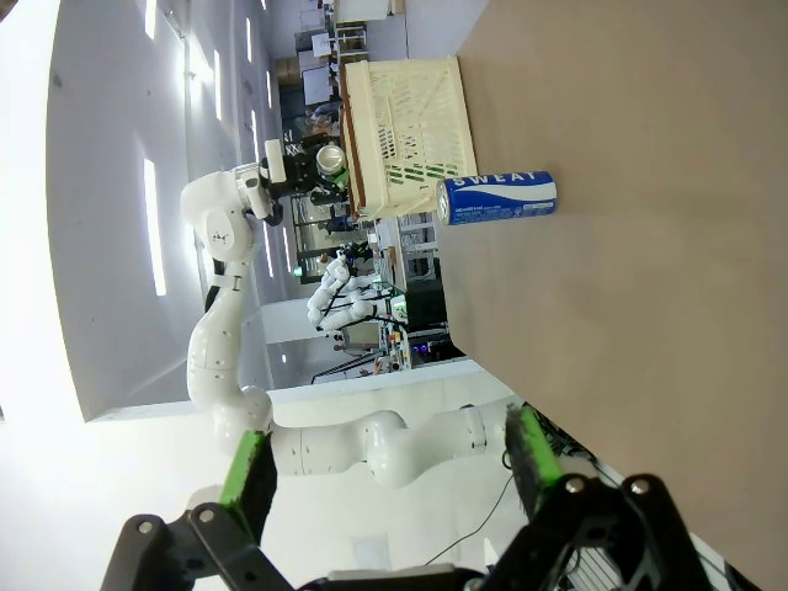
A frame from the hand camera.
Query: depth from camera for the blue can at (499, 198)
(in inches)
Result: 18 in.
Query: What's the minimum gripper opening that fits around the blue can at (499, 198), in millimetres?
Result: 49 mm.
